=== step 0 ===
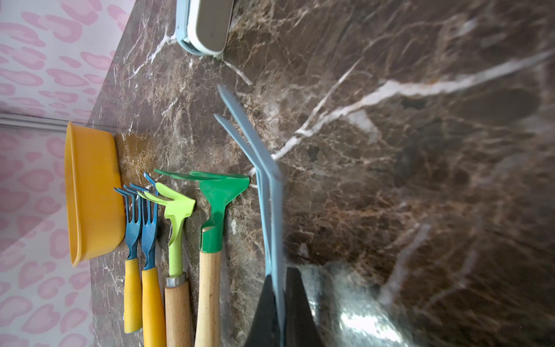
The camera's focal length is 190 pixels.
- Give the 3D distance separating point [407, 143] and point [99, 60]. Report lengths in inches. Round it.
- 26 in
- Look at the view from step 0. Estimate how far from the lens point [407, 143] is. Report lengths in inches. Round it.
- 3 in
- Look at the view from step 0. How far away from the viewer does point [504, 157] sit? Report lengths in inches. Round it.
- 3 in
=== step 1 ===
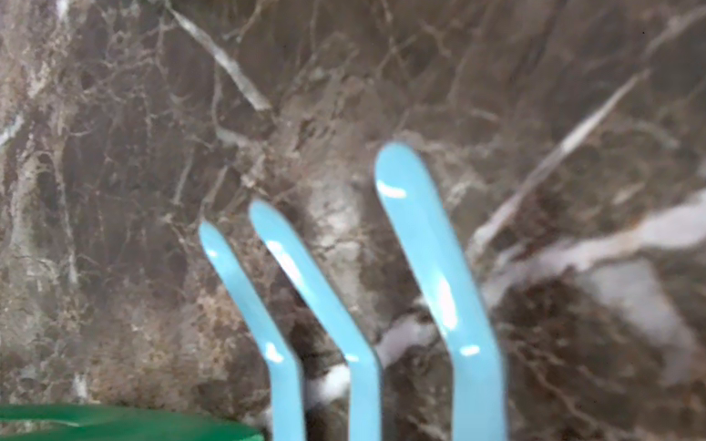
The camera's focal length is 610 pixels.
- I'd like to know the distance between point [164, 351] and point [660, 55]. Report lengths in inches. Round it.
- 5 in
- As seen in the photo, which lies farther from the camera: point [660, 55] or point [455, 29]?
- Point [455, 29]
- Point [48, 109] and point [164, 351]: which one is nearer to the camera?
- Point [164, 351]
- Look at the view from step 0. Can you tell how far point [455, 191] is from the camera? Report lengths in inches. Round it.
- 3 in
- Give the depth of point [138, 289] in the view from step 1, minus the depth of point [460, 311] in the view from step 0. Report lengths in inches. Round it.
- 4 in
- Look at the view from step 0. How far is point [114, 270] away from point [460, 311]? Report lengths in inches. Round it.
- 23 in
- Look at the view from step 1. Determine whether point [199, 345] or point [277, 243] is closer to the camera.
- Point [277, 243]
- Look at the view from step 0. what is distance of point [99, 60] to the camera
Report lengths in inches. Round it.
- 18 in
